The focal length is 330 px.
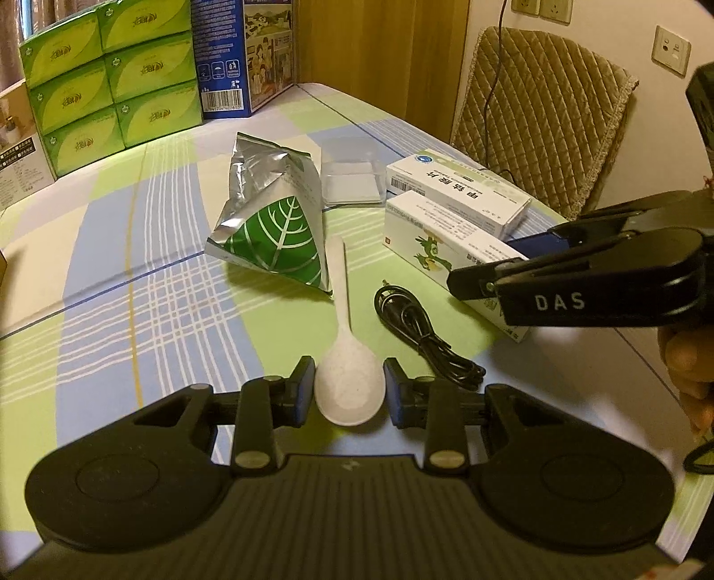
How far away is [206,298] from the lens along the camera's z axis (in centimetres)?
20.3

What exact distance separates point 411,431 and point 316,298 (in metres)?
0.100

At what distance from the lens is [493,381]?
0.541ft

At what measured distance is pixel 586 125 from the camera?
497mm

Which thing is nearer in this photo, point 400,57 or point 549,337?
point 549,337

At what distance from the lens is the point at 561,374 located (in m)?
0.166

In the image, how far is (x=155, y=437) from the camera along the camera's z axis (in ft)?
0.196

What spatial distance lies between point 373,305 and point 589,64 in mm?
695

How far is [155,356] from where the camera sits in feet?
0.556

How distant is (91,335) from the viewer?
0.572 ft

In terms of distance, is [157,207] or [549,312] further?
[157,207]

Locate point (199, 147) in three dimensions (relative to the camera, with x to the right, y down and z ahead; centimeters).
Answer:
(-19.5, -17.5, 37.1)

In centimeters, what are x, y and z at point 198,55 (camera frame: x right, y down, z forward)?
(-22.7, -34.0, 37.0)

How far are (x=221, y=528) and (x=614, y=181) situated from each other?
2.762 feet

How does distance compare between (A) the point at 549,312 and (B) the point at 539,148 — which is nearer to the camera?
(A) the point at 549,312

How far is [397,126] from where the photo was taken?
1.391 feet

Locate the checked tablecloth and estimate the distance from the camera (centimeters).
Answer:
[134,286], 20.7 centimeters

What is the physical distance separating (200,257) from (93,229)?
0.149 meters
